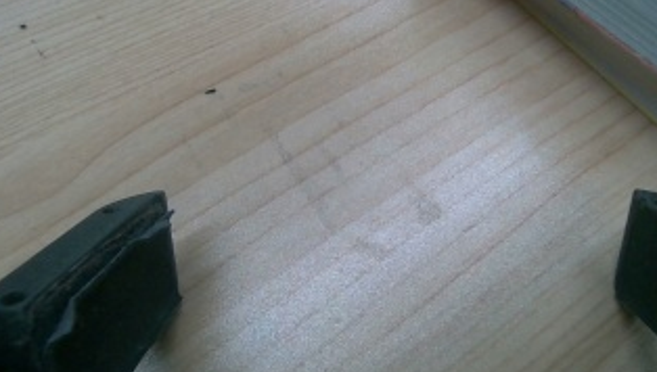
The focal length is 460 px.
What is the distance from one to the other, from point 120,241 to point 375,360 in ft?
0.18

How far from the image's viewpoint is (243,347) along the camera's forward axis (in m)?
0.09

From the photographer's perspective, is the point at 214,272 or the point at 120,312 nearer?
the point at 120,312

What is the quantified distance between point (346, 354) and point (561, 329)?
0.148 ft

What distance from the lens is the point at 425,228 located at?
0.10m

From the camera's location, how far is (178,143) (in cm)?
11.6

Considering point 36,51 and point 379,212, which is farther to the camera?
point 36,51

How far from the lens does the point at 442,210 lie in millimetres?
105

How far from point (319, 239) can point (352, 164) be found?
0.02 metres

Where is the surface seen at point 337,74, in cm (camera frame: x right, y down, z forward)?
(0.3, -3.0, 12.3)

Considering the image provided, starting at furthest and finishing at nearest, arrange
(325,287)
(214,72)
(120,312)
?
(214,72), (325,287), (120,312)

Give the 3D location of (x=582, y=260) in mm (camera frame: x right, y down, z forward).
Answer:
(57, 17, 98)

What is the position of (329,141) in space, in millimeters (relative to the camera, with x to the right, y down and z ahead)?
(0, -11, 114)

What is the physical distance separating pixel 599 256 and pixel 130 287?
95mm

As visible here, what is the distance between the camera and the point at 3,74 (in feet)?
0.42

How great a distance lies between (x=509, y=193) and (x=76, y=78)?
11.8cm

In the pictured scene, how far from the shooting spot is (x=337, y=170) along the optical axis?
4.35 inches

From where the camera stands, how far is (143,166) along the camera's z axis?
0.11 m

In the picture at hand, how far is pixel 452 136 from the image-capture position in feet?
0.37

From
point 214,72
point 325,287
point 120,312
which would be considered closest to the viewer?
point 120,312

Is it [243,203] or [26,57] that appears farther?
[26,57]

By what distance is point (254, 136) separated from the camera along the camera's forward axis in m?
0.12
